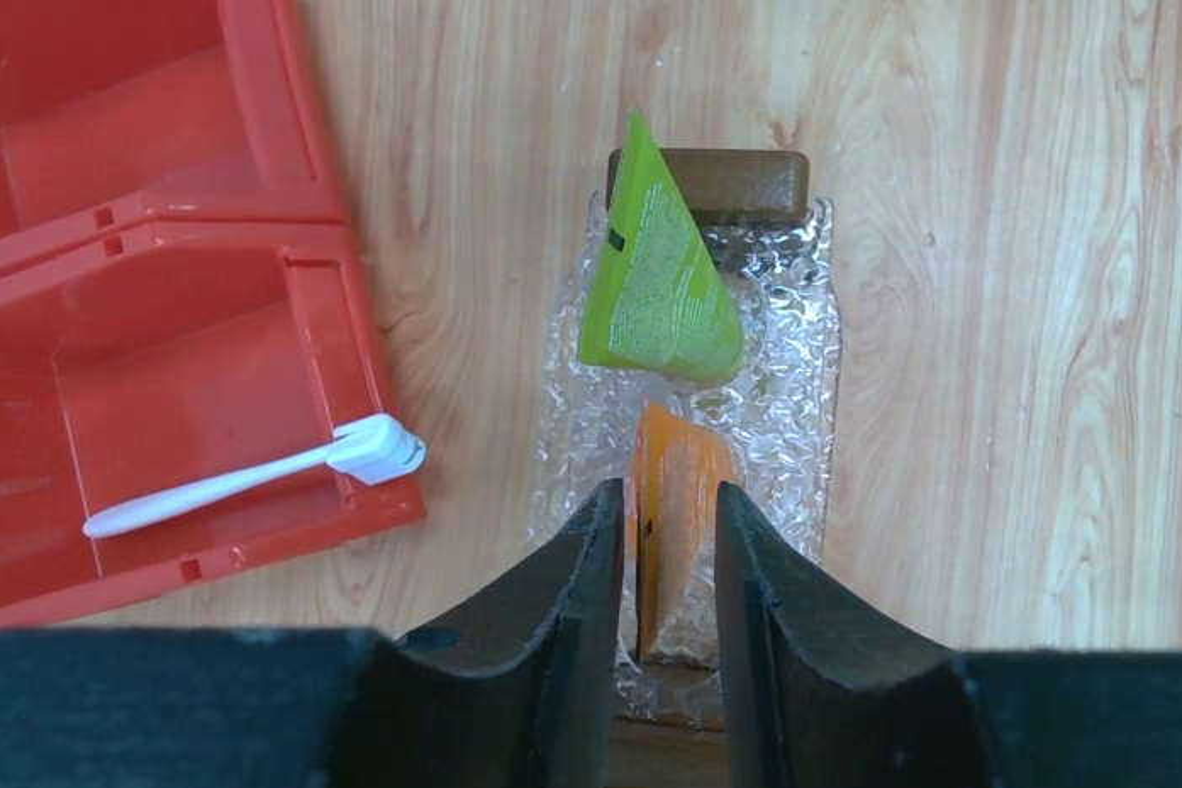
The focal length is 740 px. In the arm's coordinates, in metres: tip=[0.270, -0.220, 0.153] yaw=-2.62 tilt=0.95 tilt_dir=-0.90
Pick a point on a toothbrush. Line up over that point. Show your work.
Toothbrush: pixel (375, 453)
Going straight down, the gripper lands at: (669, 499)
Offset right in the picture ≈ -0.117 m
Offset up in the picture ≈ 0.006 m
Picture right, in the arm's axes = (cos(yaw), sin(yaw)) = (cos(-2.62), sin(-2.62)) = (-0.867, -0.498)
Picture up, in the arm's axes = (-sin(yaw), cos(yaw)) = (0.498, -0.867)
Move = offset right × picture right + offset up × picture up = -0.117 × (-0.867, -0.498) + 0.006 × (0.498, -0.867) = (0.104, 0.053) m
Target = tip + move = (0.270, -0.220) + (0.104, 0.053) = (0.374, -0.167) m
Length of the move = √(0.104² + 0.053²) = 0.117 m
Lined up already (within 0.02 m)? 0.117 ≥ 0.02, so no
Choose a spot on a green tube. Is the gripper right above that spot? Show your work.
Green tube: pixel (660, 312)
Going straight down, the gripper lands at: (669, 499)
Offset right in the picture ≈ -0.004 m
Offset up in the picture ≈ 0.039 m
Picture right, in the arm's axes = (cos(yaw), sin(yaw)) = (cos(-2.62), sin(-2.62)) = (-0.867, -0.498)
Picture up, in the arm's axes = (-sin(yaw), cos(yaw)) = (0.498, -0.867)
Move = offset right × picture right + offset up × picture up = -0.004 × (-0.867, -0.498) + 0.039 × (0.498, -0.867) = (0.023, -0.032) m
Target = tip + move = (0.270, -0.220) + (0.023, -0.032) = (0.293, -0.252) m
Length of the move = √(0.023² + (-0.032)²) = 0.039 m
Lined up (within 0.02 m)? 0.039 ≥ 0.02, so no
